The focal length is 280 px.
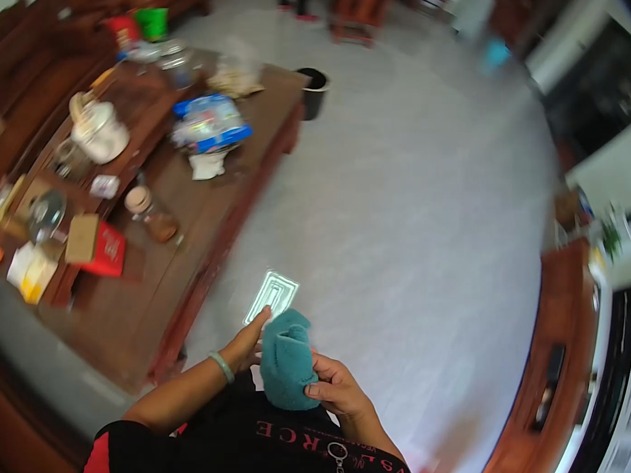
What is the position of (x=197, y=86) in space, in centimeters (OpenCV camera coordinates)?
(-39.8, -54.3, 82.4)

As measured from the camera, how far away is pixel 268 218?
143.1cm

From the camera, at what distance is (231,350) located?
423 mm

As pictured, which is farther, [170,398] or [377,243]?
[377,243]

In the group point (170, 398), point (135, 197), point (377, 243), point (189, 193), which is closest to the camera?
point (170, 398)

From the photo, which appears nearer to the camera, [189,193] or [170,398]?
[170,398]

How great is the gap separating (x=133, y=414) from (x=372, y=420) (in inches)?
13.49

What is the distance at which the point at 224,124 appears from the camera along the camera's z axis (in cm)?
75.8

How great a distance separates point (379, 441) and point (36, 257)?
0.892 metres

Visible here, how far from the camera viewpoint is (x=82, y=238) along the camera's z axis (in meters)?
0.511

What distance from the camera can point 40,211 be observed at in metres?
0.479

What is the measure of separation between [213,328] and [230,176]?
778 mm

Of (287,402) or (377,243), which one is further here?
(377,243)

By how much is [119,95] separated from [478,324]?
2091 millimetres

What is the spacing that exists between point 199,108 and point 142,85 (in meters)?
0.279

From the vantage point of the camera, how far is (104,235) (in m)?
0.582

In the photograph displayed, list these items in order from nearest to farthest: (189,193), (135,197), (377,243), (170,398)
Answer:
(170,398) → (135,197) → (189,193) → (377,243)

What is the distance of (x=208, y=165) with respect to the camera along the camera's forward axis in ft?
2.713

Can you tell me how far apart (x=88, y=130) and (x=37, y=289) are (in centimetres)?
47.3

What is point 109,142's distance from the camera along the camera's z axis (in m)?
0.601

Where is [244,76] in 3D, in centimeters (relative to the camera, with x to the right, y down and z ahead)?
(-24.0, -60.1, 89.0)

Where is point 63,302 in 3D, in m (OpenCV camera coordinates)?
(-0.748, 0.193, 0.561)

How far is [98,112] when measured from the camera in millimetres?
543
